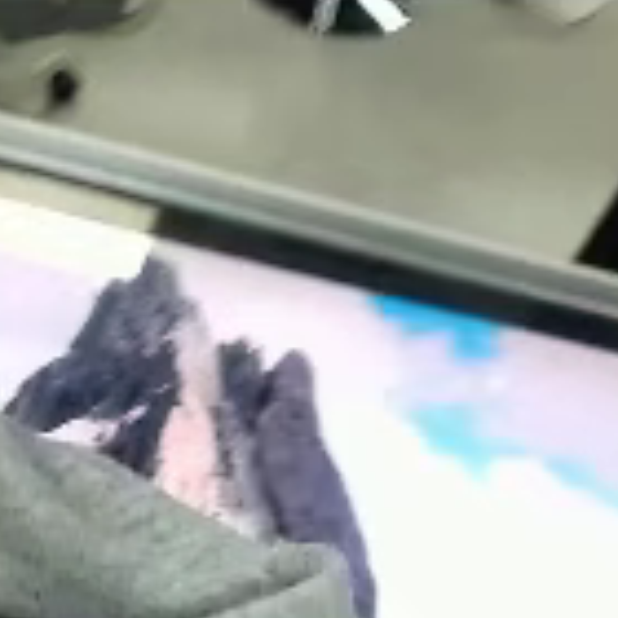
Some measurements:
distance camera the spot at (x=377, y=240)
Answer in centimetres.
Maybe 83.3 cm.
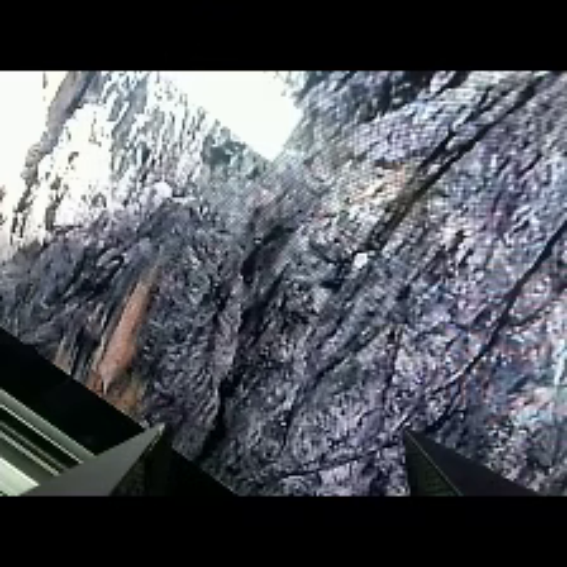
distance camera the spot at (x=386, y=107)
Answer in centimetres.
Maybe 26.8 cm.
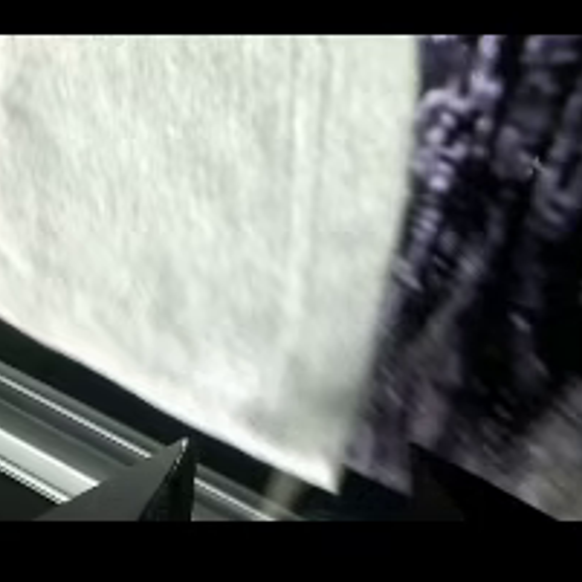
distance camera the spot at (x=227, y=328)
Answer in centimetres.
Maybe 18.5 cm.
